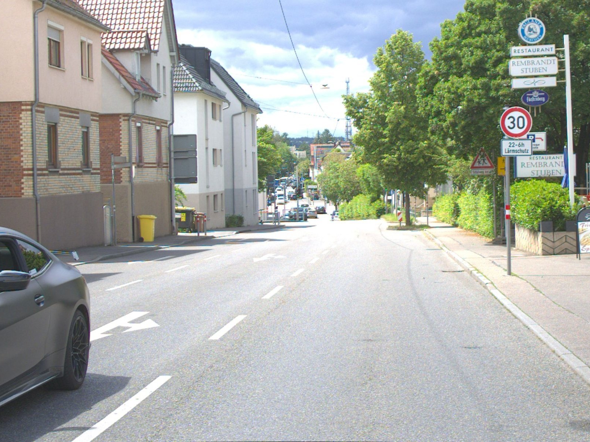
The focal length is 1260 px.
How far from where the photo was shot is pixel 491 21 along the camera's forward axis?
41.0m

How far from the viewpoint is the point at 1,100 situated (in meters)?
36.5

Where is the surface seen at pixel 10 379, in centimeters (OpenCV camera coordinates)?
(-195, 108, 862)

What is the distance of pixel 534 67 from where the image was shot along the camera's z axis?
31697 mm

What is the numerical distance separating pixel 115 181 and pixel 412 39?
2723 cm

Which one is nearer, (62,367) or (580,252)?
(62,367)

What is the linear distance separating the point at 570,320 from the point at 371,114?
56.6m

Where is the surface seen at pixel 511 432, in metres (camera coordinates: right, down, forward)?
(1.49, 1.45, 8.73)

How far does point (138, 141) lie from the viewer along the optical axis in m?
49.9

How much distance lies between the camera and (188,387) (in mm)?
10914

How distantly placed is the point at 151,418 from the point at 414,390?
2.44 m

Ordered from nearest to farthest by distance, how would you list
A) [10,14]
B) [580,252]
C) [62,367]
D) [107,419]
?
1. [107,419]
2. [62,367]
3. [580,252]
4. [10,14]

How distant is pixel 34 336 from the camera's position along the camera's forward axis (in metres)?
9.10

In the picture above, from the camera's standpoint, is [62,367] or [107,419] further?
[62,367]

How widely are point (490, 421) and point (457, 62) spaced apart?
110ft

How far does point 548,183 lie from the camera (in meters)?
36.8

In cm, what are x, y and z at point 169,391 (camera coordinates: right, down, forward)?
(-107, 144, 1071)

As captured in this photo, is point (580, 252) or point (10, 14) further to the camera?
point (10, 14)

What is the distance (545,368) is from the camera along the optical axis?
1207 centimetres

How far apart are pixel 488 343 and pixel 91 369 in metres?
5.12

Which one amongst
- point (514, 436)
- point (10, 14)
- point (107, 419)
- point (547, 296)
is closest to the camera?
point (514, 436)

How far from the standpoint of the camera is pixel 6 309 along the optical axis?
343 inches

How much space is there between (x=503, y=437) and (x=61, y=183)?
30995 millimetres
